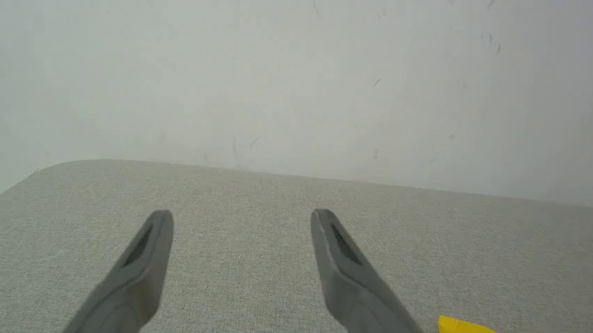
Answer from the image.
(1) Depth to pixel (587, 41), please. Give it in centimetres.
Solution: ~58.2 centimetres
(2) Find the distance between pixel (30, 109) and the camera. Give it in centimetres.
Solution: ~61.3 centimetres
(3) What distance is pixel (504, 225) from the camera at (centimetres)?
Solution: ~42.1 centimetres
(4) What depth would a depth sensor at the camera report for pixel (185, 195) (centimetres)?
Solution: ~41.4 centimetres
(5) which one is more distant pixel (3, 7) or pixel (509, 325)
Solution: Pixel (3, 7)
